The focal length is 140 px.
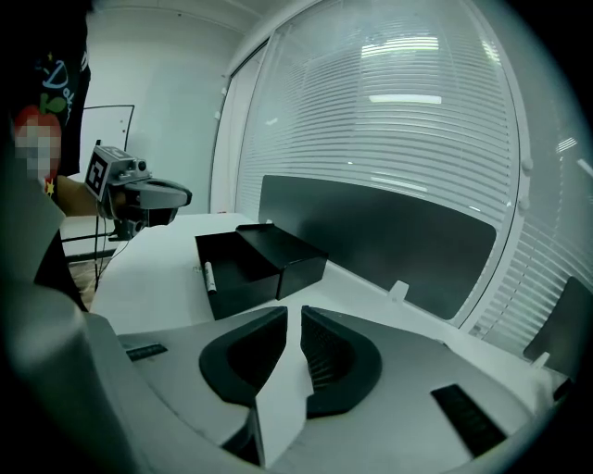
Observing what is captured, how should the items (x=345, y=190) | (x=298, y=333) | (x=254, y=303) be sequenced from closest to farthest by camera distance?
(x=298, y=333) < (x=254, y=303) < (x=345, y=190)

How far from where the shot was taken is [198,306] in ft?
0.648

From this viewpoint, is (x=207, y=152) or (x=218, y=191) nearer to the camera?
(x=207, y=152)

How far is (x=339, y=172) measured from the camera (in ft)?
1.362

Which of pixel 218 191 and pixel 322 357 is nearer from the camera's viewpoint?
pixel 322 357

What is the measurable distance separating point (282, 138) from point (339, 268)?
0.605 metres

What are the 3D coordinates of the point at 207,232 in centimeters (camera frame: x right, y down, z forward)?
(-34.8, -1.1, 49.5)

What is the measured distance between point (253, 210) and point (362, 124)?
2.152 ft

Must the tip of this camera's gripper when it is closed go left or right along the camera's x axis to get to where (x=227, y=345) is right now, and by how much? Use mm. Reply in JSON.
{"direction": "left", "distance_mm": 24}

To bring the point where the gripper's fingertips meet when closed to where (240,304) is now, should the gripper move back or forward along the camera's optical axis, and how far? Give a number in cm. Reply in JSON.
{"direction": "forward", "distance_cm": 9.9}

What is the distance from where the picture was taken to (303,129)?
485 mm

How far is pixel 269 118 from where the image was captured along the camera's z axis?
0.616 meters

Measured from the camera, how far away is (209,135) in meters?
1.250

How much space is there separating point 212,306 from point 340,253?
340 millimetres

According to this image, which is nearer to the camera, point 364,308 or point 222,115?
point 364,308

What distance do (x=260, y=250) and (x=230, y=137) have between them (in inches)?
70.55

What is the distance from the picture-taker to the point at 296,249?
334 mm

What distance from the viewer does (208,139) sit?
1.255 m

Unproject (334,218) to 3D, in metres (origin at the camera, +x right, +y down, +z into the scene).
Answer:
(0.113, -0.051, 0.395)

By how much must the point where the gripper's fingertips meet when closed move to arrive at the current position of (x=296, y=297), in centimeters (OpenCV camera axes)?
(0.9, 7.5, 16.9)

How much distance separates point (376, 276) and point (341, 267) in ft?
0.344

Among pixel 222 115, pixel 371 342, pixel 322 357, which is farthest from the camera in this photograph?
pixel 222 115

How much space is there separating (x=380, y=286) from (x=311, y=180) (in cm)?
37.3

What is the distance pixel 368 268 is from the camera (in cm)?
34.3

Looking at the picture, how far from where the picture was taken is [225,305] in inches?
7.33

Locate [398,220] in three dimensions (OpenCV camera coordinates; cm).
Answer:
(23.7, -3.4, 27.9)

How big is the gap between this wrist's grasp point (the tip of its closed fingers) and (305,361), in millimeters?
130
